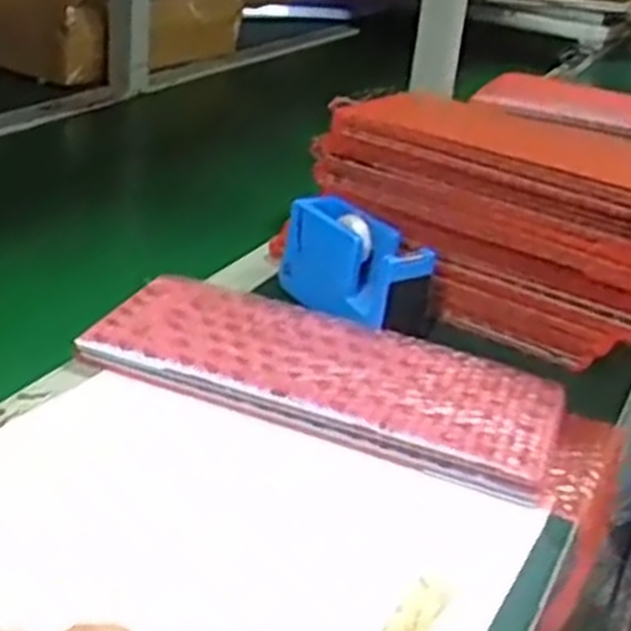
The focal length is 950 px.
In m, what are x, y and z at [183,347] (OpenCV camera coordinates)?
(-0.090, 0.021, 0.642)

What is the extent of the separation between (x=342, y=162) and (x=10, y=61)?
2.659 feet

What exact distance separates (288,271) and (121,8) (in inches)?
26.81

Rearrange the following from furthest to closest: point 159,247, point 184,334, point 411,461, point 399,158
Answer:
point 159,247 → point 399,158 → point 184,334 → point 411,461

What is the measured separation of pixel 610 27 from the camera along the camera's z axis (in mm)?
1873

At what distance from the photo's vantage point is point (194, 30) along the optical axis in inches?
59.17

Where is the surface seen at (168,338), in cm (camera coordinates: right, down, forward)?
(-10.1, 1.6, 64.9)

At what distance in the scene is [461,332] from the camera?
77.6cm

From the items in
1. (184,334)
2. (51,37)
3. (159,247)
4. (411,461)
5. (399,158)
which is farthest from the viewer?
(51,37)

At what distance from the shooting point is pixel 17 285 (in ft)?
3.705

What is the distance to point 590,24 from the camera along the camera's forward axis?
1.826 metres

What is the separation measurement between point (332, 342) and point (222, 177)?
533 mm

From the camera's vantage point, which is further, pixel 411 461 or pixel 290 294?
pixel 290 294

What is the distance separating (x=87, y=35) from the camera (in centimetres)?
128.3

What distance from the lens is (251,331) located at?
0.683 metres

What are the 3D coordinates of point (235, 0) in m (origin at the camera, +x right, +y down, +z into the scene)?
(-0.132, -0.518, 1.529)

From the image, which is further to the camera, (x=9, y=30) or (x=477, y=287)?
(x=9, y=30)

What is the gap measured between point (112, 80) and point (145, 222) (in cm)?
26.0

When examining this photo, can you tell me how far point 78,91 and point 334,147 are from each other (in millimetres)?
658

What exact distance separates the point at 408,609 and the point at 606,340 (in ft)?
1.001

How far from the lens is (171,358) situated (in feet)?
2.076

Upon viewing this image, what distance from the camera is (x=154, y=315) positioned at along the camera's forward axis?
68.3 centimetres

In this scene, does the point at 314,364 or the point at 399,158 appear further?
the point at 399,158
